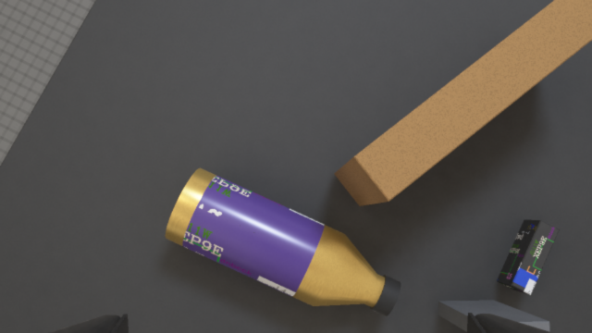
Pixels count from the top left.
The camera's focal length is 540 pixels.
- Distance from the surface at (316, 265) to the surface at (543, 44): 220 mm
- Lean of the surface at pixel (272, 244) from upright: 88°
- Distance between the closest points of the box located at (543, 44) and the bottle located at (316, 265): 29 mm
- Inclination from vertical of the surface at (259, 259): 64°
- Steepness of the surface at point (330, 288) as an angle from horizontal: 33°
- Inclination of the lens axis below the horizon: 84°
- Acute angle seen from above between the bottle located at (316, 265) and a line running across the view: 24°
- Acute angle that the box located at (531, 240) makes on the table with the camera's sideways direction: 64°
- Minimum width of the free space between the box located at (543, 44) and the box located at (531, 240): 99 mm
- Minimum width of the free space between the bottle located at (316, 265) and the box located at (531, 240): 91 mm
